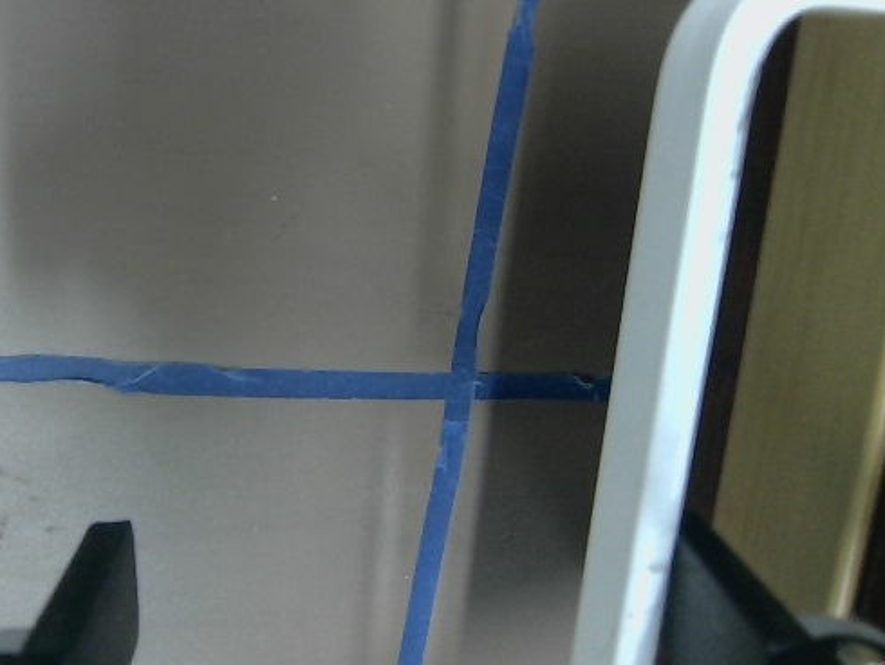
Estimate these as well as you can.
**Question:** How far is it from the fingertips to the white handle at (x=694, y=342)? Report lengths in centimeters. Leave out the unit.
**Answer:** 6.8

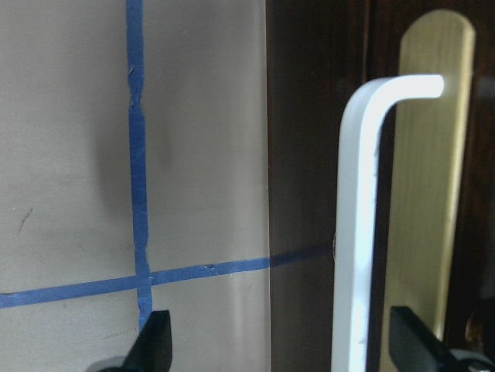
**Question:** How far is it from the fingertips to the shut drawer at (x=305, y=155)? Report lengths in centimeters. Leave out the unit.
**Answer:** 9.6

